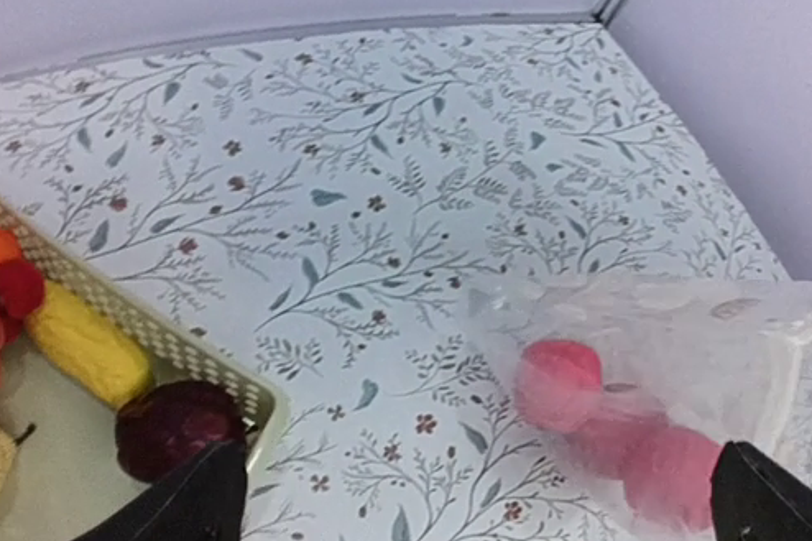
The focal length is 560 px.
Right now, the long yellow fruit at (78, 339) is 32.9 centimeters from the gripper tips.
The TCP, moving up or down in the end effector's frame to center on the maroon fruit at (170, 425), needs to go 14.6 centimeters down.
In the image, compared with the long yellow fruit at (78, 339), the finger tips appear lower.
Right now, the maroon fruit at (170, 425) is 25.9 centimeters from the gripper tips.
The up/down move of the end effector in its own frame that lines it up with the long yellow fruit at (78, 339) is 12.2 centimeters down.
